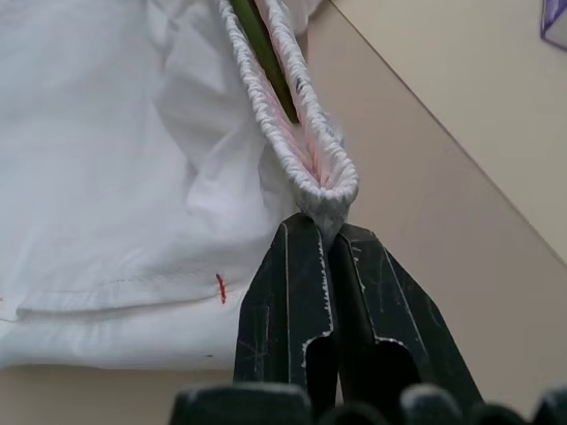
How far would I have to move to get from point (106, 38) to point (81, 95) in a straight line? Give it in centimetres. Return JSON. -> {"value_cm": 4.6}
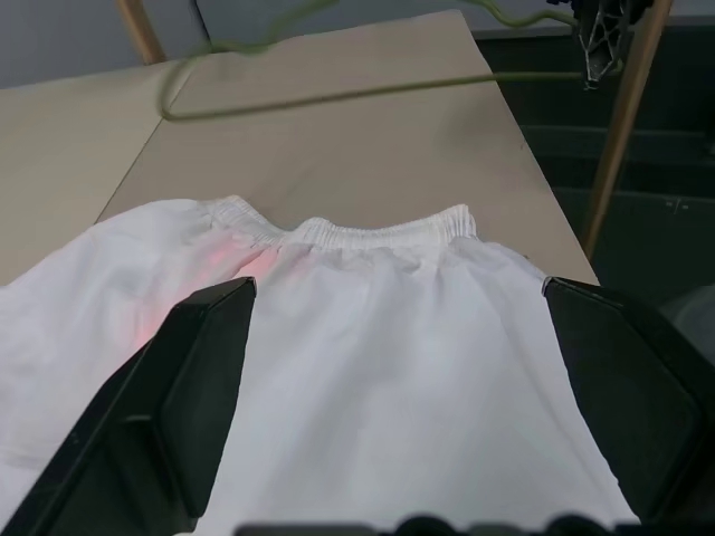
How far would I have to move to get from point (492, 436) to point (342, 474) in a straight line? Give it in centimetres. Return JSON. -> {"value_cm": 6.8}
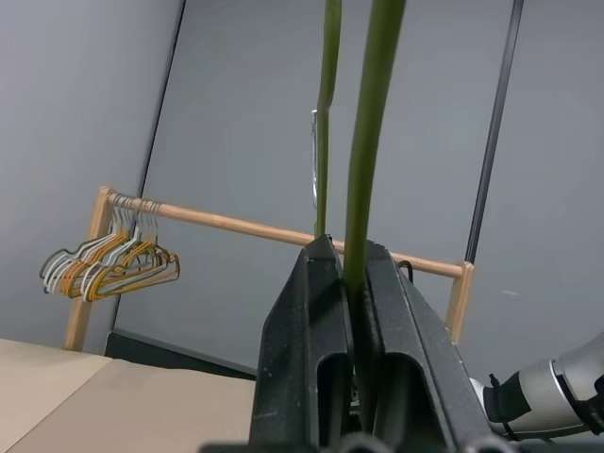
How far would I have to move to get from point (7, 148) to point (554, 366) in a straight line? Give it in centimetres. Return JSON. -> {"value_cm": 108.1}
